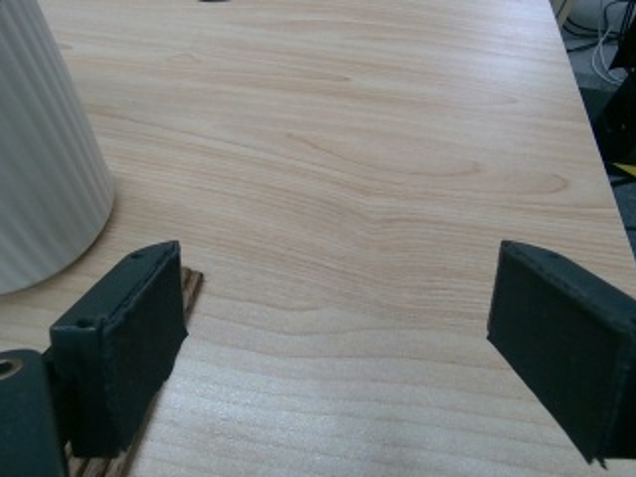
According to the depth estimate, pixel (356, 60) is 27.0 centimetres from the camera.
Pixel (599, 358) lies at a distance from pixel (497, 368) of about 9.4 centimetres.
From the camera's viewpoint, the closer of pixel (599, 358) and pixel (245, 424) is pixel (599, 358).
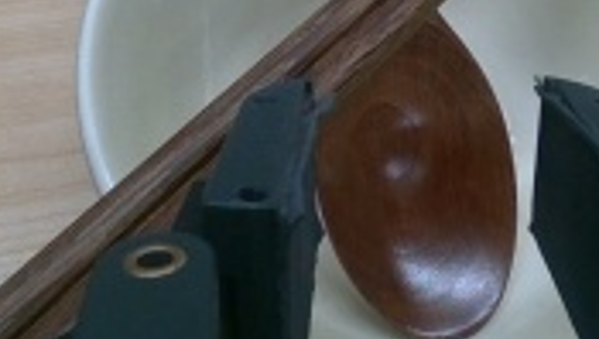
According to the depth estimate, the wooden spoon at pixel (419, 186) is 15.2 centimetres from the camera.
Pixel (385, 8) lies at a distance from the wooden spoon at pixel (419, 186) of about 5.2 centimetres.
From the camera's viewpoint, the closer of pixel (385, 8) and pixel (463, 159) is pixel (385, 8).
